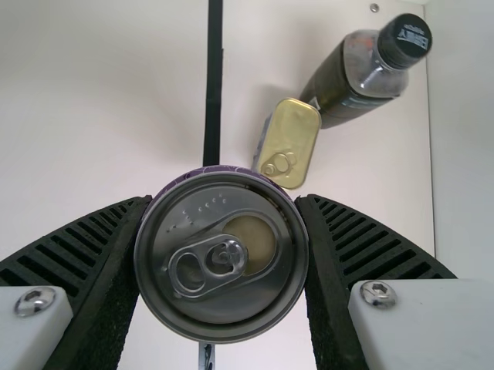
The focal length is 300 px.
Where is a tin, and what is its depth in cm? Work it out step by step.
Pixel: (289, 142)
Edges: (261, 135), (312, 150)
Span in pixels = sqrt((312 - 261)^2 + (150 - 135)^2) = 53 px
Actual span: about 5.9 cm
Depth = focal length * actual span / span in pixels = 300 * 5.9 / 53 = 33.4 cm
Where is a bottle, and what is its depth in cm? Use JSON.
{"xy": [347, 85], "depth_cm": 27.9}
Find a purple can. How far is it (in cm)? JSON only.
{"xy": [224, 255], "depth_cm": 9.3}
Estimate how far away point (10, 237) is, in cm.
30.5
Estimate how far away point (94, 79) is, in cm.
33.9
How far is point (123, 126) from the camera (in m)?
0.341
